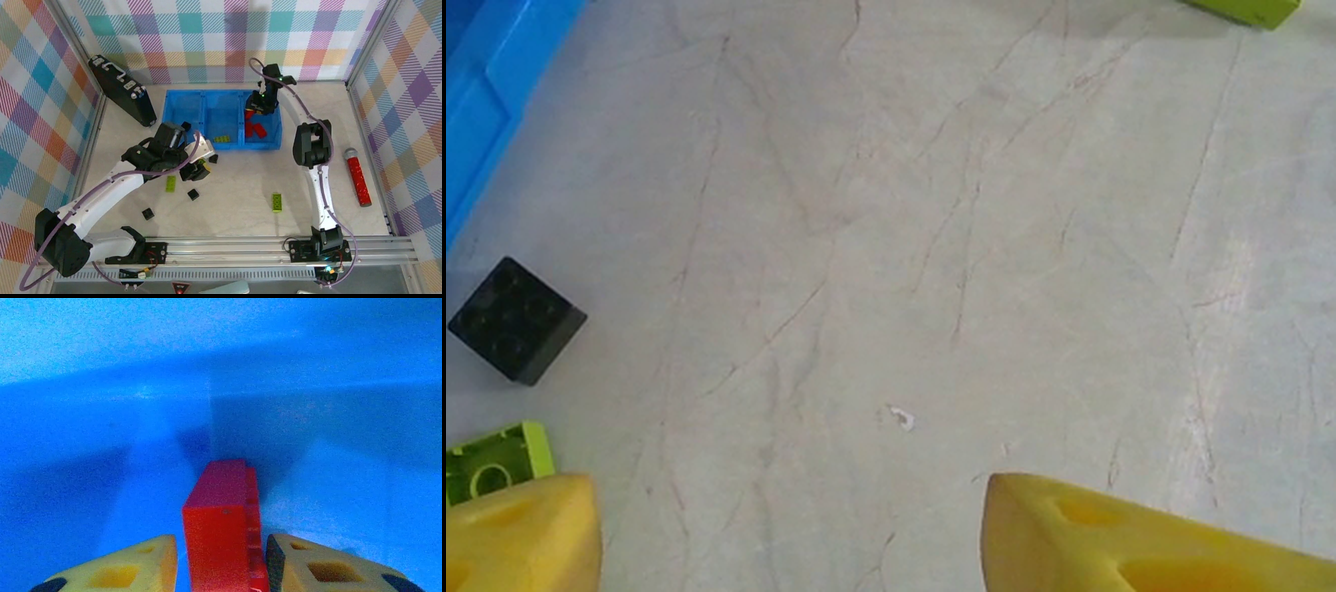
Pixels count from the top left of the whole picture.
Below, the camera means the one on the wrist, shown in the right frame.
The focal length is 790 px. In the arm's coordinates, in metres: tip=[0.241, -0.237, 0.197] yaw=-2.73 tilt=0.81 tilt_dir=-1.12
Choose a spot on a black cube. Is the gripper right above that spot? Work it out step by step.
Black cube: at (519, 321)
Spot straight below the gripper: (813, 513)
Gap right in the image ≈ -0.097 m
Gap up in the image ≈ 0.062 m
Image right, in the arm's axes = (cos(yaw), sin(yaw)) = (cos(-2.73), sin(-2.73)) = (-0.916, -0.400)
Image up, in the arm's axes = (-sin(yaw), cos(yaw)) = (0.400, -0.916)
Move = gap right × image right + gap up × image up = -0.097 × (-0.916, -0.400) + 0.062 × (0.400, -0.916) = (0.114, -0.018) m
New position = tip + move = (0.241, -0.237) + (0.114, -0.018) = (0.355, -0.255) m
Length of the move = √(0.114² + (-0.018)²) = 0.115 m
Lined up (within 0.02 m)? 0.115 ≥ 0.02, so no
